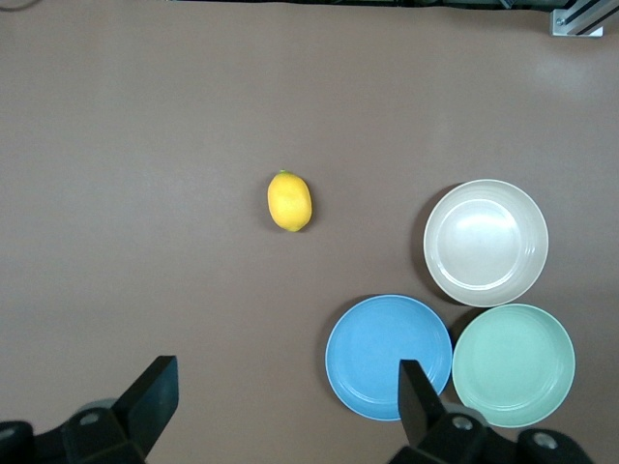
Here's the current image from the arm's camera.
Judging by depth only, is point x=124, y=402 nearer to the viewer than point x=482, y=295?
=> yes
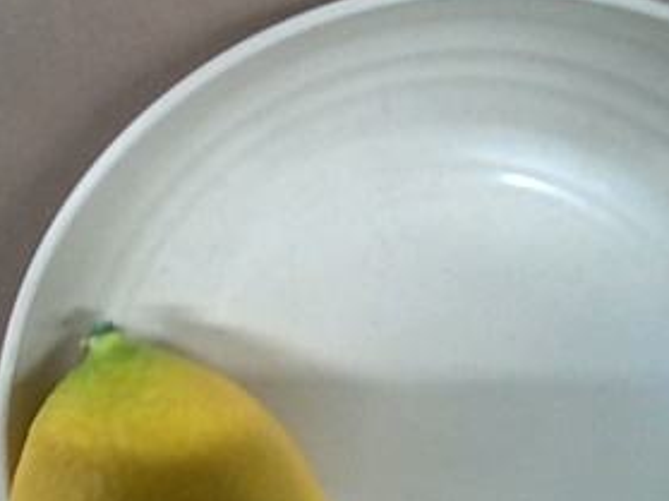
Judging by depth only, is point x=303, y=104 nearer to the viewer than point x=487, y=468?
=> yes
